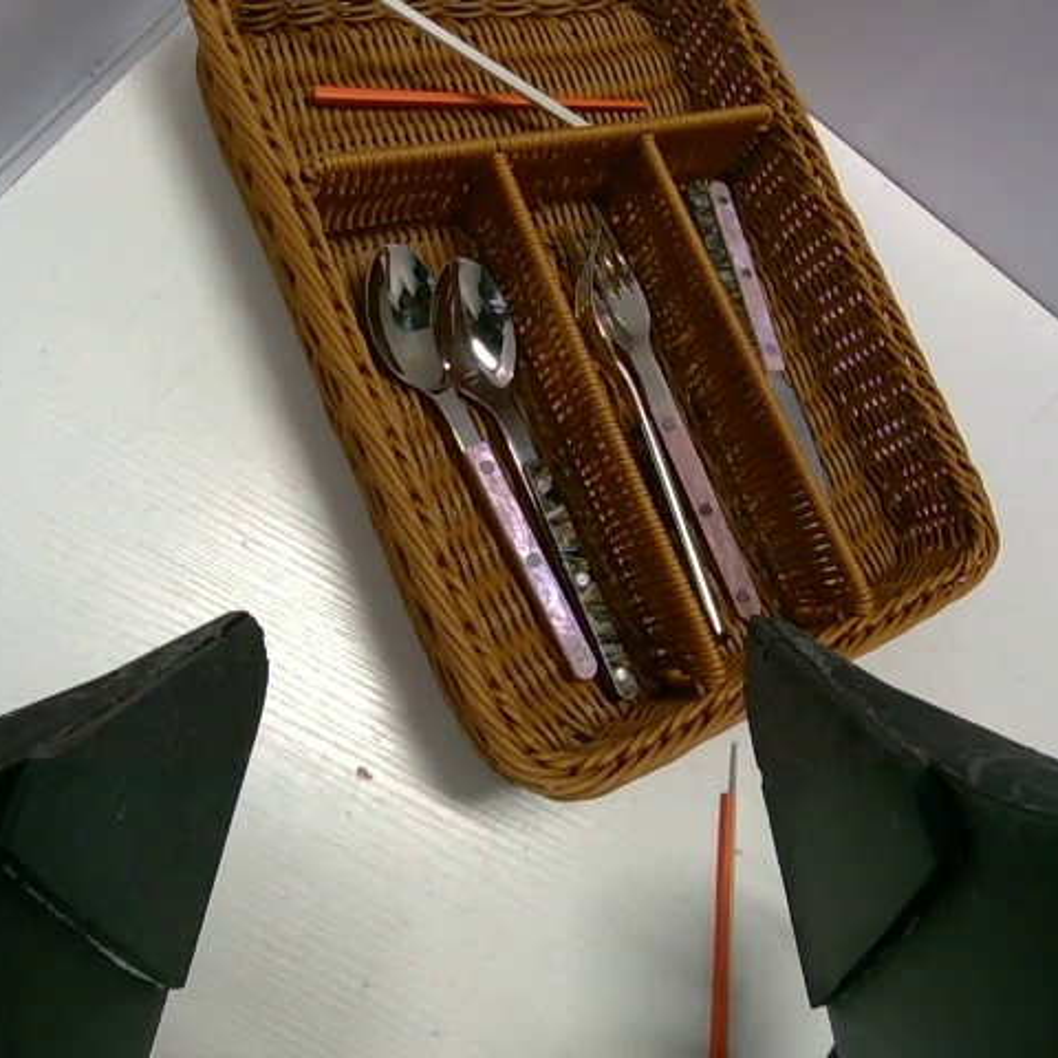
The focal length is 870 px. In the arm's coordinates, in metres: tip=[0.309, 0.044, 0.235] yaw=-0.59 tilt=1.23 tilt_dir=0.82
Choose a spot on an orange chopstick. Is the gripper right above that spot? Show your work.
Orange chopstick: pixel (325, 93)
Where the gripper would land: (294, 739)
Offset right in the picture ≈ -0.016 m (measured in the arm's xy plane; from this camera angle, the point appears right of the landing spot)
Offset up in the picture ≈ 0.295 m
Picture right, in the arm's axes = (cos(yaw), sin(yaw)) = (cos(-0.59), sin(-0.59)) = (0.831, -0.556)
Picture up, in the arm's axes = (-sin(yaw), cos(yaw)) = (0.556, 0.831)
Move = offset right × picture right + offset up × picture up = -0.016 × (0.831, -0.556) + 0.295 × (0.556, 0.831) = (0.151, 0.254) m
Goal = tip + move = (0.309, 0.044) + (0.151, 0.254) = (0.460, 0.298) m
Length of the move = √(0.151² + 0.254²) = 0.295 m
Lined up (within 0.02 m)? 0.295 ≥ 0.02, so no
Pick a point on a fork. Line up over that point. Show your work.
Fork: pixel (616, 285)
Where the gripper would land: (294, 739)
Offset right in the picture ≈ 0.136 m
Offset up in the picture ≈ 0.228 m
Picture right, in the arm's axes = (cos(yaw), sin(yaw)) = (cos(-0.59), sin(-0.59)) = (0.831, -0.556)
Picture up, in the arm's axes = (-sin(yaw), cos(yaw)) = (0.556, 0.831)
Move = offset right × picture right + offset up × picture up = 0.136 × (0.831, -0.556) + 0.228 × (0.556, 0.831) = (0.240, 0.114) m
Goal = tip + move = (0.309, 0.044) + (0.240, 0.114) = (0.549, 0.158) m
Length of the move = √(0.240² + 0.114²) = 0.266 m
Already lined up (within 0.02 m)? 0.266 ≥ 0.02, so no
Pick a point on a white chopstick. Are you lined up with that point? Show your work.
White chopstick: pixel (541, 100)
Where the gripper would land: (294, 739)
Offset right in the picture ≈ 0.093 m
Offset up in the picture ≈ 0.327 m
Picture right, in the arm's axes = (cos(yaw), sin(yaw)) = (cos(-0.59), sin(-0.59)) = (0.831, -0.556)
Picture up, in the arm's axes = (-sin(yaw), cos(yaw)) = (0.556, 0.831)
Move = offset right × picture right + offset up × picture up = 0.093 × (0.831, -0.556) + 0.327 × (0.556, 0.831) = (0.259, 0.220) m
Goal = tip + move = (0.309, 0.044) + (0.259, 0.220) = (0.568, 0.264) m
Length of the move = √(0.259² + 0.220²) = 0.340 m
Lined up (within 0.02 m)? 0.340 ≥ 0.02, so no
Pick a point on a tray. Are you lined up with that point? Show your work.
Tray: pixel (889, 519)
Where the gripper would land: (294, 739)
Offset right in the picture ≈ 0.307 m
Offset up in the picture ≈ 0.127 m
Picture right, in the arm's axes = (cos(yaw), sin(yaw)) = (cos(-0.59), sin(-0.59)) = (0.831, -0.556)
Picture up, in the arm's axes = (-sin(yaw), cos(yaw)) = (0.556, 0.831)
Move = offset right × picture right + offset up × picture up = 0.307 × (0.831, -0.556) + 0.127 × (0.556, 0.831) = (0.326, -0.065) m
Goal = tip + move = (0.309, 0.044) + (0.326, -0.065) = (0.635, -0.021) m
Length of the move = √(0.326² + (-0.065)²) = 0.332 m
Lined up (within 0.02 m)? 0.332 ≥ 0.02, so no
